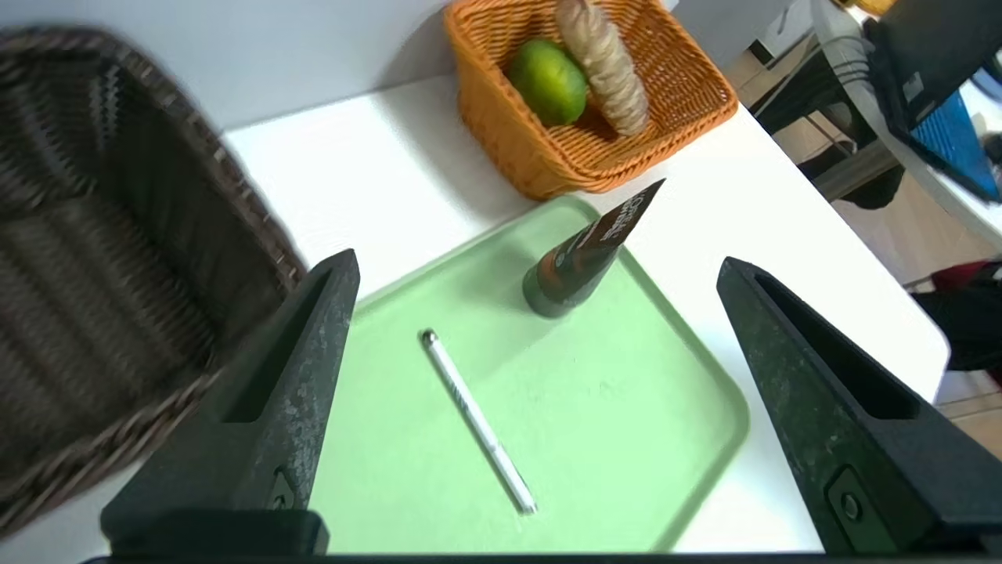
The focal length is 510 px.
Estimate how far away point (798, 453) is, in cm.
9.4
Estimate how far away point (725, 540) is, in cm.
38.7
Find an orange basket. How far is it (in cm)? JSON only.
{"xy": [561, 159], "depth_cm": 37.5}
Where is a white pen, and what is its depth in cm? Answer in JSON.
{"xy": [443, 363], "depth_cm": 35.0}
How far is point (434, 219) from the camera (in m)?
0.411
